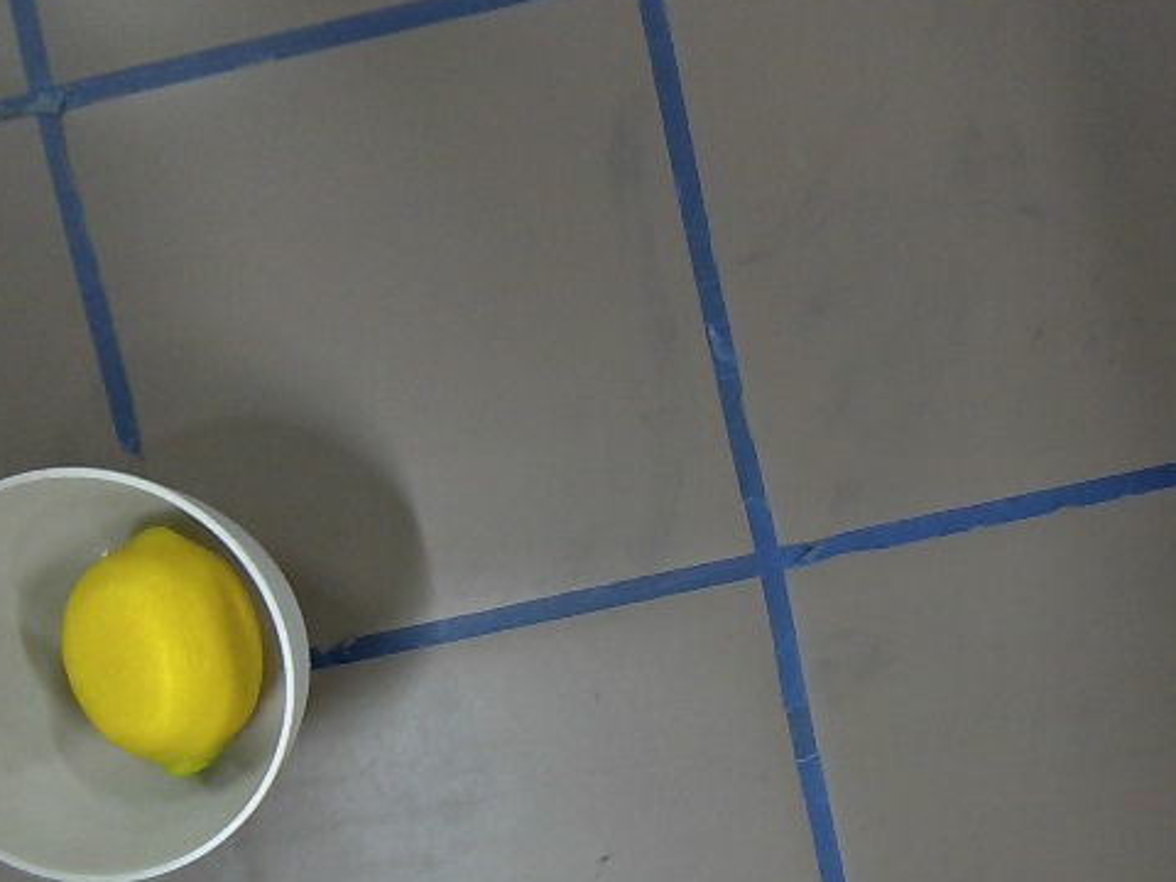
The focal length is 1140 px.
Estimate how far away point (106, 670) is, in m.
0.420
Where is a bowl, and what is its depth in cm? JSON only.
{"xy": [20, 819], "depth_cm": 42.9}
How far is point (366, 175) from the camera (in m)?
0.451
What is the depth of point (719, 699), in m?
0.477
